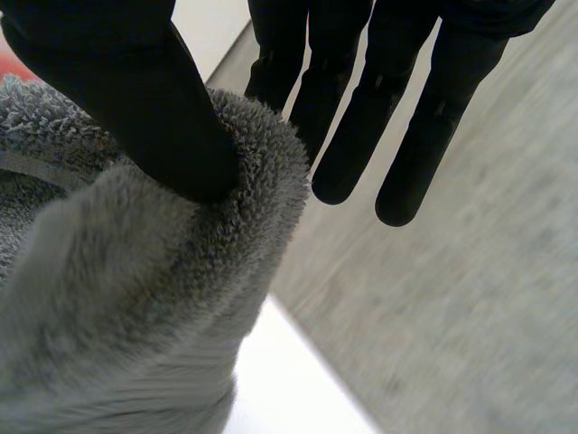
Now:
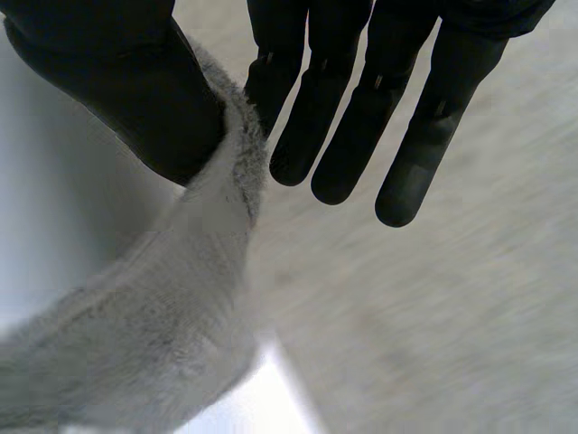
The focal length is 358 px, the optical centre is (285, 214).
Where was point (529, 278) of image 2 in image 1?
out of view
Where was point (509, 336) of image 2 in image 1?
out of view
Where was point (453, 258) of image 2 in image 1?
[562, 344]
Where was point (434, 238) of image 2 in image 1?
[534, 326]
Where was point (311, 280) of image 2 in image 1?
[417, 389]
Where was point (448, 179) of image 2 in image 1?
[527, 265]
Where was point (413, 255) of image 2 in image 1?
[516, 347]
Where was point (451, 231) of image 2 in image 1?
[549, 317]
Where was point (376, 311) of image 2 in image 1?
[496, 413]
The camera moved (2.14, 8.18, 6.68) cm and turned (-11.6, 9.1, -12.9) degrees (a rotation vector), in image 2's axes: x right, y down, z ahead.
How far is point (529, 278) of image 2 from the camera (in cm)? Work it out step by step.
Match in image 1: out of view, so can't triangulate
Depth by eye ≈ 46.2 cm
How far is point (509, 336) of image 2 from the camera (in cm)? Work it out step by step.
Match in image 1: out of view, so can't triangulate
Depth by eye ≈ 46.8 cm
